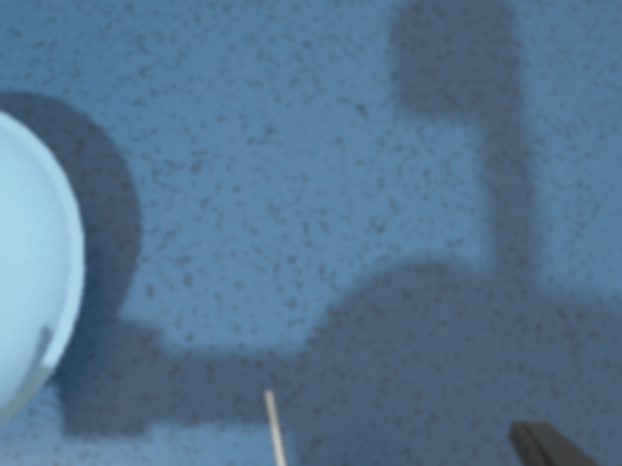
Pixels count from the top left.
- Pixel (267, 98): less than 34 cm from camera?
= yep
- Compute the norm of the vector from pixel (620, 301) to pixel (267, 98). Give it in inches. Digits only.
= 5.2
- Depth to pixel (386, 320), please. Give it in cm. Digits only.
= 17.9
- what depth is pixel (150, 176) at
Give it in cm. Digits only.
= 18.0
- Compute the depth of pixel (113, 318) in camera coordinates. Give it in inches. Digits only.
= 6.6
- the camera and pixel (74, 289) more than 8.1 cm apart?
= yep
